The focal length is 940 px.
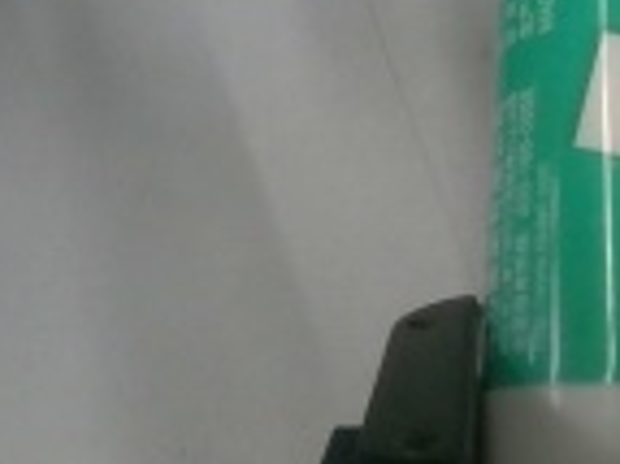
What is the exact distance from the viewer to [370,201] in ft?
0.530

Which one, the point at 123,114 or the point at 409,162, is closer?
the point at 409,162

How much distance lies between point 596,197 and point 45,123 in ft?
0.462

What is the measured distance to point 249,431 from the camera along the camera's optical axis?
15.8 centimetres

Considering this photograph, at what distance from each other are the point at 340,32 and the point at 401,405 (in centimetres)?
11.0

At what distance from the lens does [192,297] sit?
0.170 m

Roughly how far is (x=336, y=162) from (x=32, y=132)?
2.51 inches

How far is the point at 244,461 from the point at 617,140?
0.322 feet

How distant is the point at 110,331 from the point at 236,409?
0.029m

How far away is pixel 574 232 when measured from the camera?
7.6 cm

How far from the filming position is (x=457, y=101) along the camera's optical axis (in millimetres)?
161

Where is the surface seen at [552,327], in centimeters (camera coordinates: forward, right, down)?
(7.5, 2.0, 0.8)

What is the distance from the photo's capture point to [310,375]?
0.512 feet

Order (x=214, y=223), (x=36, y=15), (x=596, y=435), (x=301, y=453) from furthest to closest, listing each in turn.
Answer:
1. (x=36, y=15)
2. (x=214, y=223)
3. (x=301, y=453)
4. (x=596, y=435)

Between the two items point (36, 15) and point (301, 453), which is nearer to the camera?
point (301, 453)

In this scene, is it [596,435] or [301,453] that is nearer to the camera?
[596,435]

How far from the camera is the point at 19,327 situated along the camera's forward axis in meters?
0.183

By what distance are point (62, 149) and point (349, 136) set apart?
5.8cm

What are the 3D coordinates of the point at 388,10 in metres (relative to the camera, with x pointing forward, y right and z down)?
(0.173, 0.015, -0.039)

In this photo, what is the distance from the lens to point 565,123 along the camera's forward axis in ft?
0.258

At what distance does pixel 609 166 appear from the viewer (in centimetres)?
7.7

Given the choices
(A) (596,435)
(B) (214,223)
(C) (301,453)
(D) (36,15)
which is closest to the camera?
(A) (596,435)

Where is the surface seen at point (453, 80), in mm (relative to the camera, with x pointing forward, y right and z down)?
(163, 25, -26)
